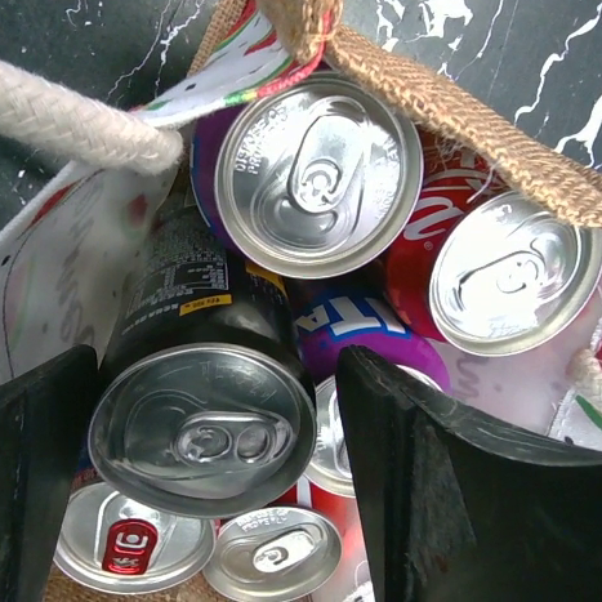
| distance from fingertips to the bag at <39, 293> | 5.8 centimeters |
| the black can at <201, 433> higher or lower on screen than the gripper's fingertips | lower |
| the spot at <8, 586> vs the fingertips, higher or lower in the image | lower |
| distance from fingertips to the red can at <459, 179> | 8.6 centimeters |
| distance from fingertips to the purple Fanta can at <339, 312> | 5.0 centimeters |
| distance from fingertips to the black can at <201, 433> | 3.4 centimeters |
